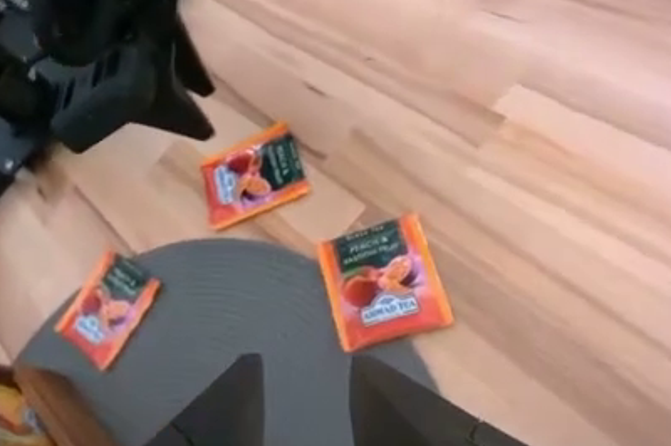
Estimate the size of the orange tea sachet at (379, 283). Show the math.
True span ≈ 6.5 cm
Endpoints: (329, 297), (435, 268)
Span in the image = sqrt((435 - 329)^2 + (297 - 268)^2) = 110 px
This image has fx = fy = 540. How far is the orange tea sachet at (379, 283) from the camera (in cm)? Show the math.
Distance from the camera = focal length * true span / span in the image = 540 * 6.5 / 110 = 31.9 cm
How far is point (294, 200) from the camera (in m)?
0.382
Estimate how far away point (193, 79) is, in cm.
37.2
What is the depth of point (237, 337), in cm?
36.1
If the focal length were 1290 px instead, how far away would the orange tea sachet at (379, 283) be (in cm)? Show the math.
Distance from the camera = focal length * true span / span in the image = 1290 * 6.5 / 110 = 76.2 cm
